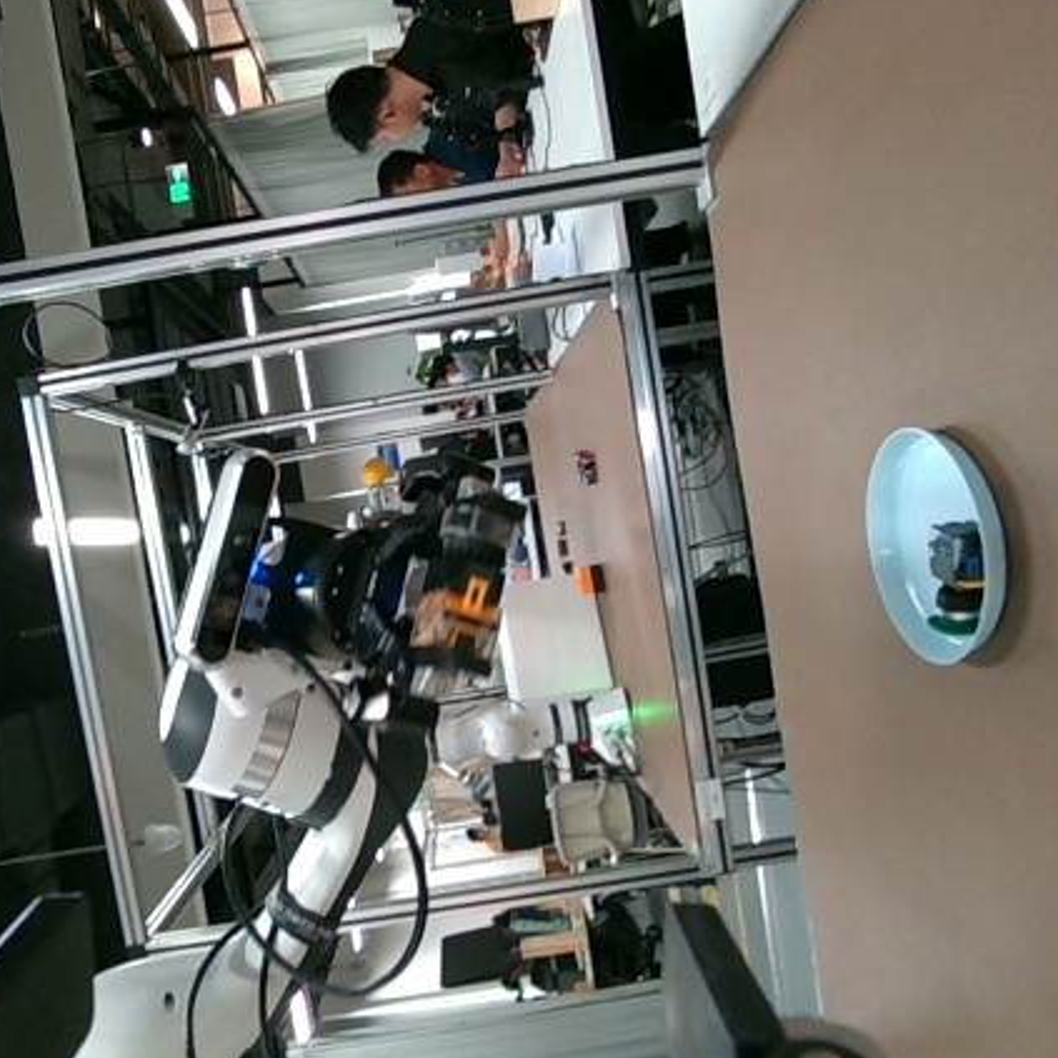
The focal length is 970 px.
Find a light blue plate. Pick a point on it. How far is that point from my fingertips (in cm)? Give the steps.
Where the fingertips would meet: at (388, 924), depth ~ 16.4 cm
Light blue plate: at (926, 481), depth ~ 74.5 cm
Forward = object depth - fingertip depth = 74.5 - 16.4 = 58.1 cm
Right of the fingertips ~ 37.8 cm
Down from the fingertips ~ -13.0 cm
Total distance = sqrt(forward**2 + right**2 + down**2) = sqrt(58.1**2 + 37.8**2 + (-13.0)**2) = 70.5 cm
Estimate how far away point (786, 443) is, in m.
1.068
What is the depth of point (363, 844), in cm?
56.9
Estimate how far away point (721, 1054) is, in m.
0.117
